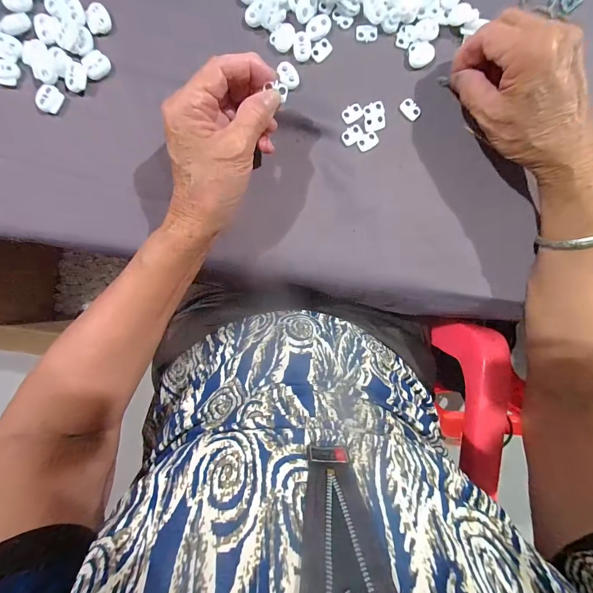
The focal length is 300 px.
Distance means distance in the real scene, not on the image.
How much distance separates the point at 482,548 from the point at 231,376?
0.694 ft

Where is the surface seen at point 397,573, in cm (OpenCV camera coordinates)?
(5.1, 13.9, 15.4)

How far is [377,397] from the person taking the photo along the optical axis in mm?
280

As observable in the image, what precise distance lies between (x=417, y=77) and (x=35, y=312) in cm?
93.3

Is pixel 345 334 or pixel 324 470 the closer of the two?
pixel 324 470

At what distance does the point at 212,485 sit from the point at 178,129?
225 millimetres

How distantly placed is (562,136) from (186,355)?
37.5cm

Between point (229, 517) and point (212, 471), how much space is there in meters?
0.030

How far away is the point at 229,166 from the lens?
204 mm

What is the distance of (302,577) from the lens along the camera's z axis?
14.5 centimetres

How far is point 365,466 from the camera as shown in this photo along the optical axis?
0.202 m

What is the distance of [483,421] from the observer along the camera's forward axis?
1.063ft

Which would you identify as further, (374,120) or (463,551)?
(374,120)

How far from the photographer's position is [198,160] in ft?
0.666

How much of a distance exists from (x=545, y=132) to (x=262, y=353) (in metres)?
0.280

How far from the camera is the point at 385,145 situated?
27.1cm

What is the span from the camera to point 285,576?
0.144 meters

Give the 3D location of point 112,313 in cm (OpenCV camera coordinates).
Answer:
(-14.2, 1.3, 23.1)

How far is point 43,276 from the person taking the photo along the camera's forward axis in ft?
2.416

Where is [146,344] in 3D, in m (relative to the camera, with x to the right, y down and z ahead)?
(-0.128, 0.040, 0.255)

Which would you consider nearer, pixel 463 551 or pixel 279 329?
pixel 463 551
